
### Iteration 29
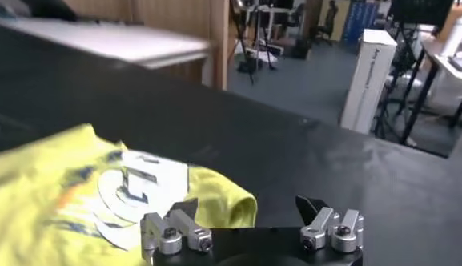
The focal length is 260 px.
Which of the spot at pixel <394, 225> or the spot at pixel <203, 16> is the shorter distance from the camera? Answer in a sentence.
Between the spot at pixel <394, 225> and the spot at pixel <203, 16>, the lens is nearest to the spot at pixel <394, 225>.

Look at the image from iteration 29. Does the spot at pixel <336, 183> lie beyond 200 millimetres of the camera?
Yes


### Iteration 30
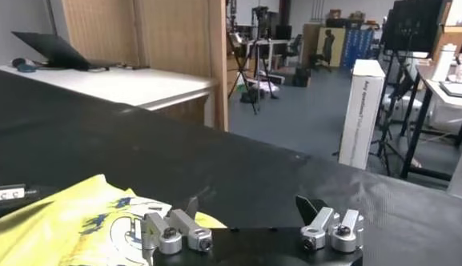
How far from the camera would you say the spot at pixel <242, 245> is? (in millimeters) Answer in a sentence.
The camera's distance to the spot at pixel <242, 245> comes out to 145 millimetres.

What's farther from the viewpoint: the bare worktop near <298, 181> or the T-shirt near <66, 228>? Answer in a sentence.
Of the bare worktop near <298, 181> and the T-shirt near <66, 228>, the one farther from the camera is the bare worktop.

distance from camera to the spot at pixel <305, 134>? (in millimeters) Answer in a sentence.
The photo places the spot at pixel <305, 134> at a depth of 2839 millimetres.

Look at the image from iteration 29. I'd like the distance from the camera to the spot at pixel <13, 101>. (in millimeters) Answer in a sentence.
Along the camera's viewing axis, the spot at pixel <13, 101> is 610 millimetres out.

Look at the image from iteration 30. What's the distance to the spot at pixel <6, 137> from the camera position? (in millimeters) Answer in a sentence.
The distance between the lens and the spot at pixel <6, 137> is 617 millimetres.


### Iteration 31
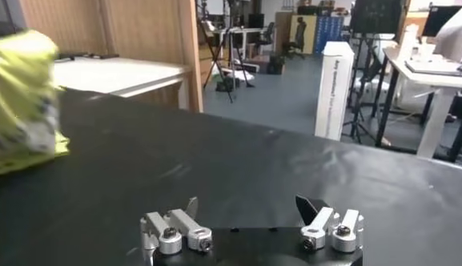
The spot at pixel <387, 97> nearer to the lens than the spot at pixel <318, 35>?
Yes

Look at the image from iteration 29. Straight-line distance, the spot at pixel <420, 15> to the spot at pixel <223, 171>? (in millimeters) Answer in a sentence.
The spot at pixel <223, 171> lies at a distance from the spot at pixel <420, 15> of about 2051 millimetres.

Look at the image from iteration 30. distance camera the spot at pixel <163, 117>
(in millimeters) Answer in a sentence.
By my estimate, the spot at pixel <163, 117> is 772 millimetres from the camera.

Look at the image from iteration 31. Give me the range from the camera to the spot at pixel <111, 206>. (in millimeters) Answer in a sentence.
The distance from the camera to the spot at pixel <111, 206> is 342 millimetres.

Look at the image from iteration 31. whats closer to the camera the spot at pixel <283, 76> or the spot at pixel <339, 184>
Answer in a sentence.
Depth-wise, of the spot at pixel <283, 76> and the spot at pixel <339, 184>, the nearer is the spot at pixel <339, 184>.

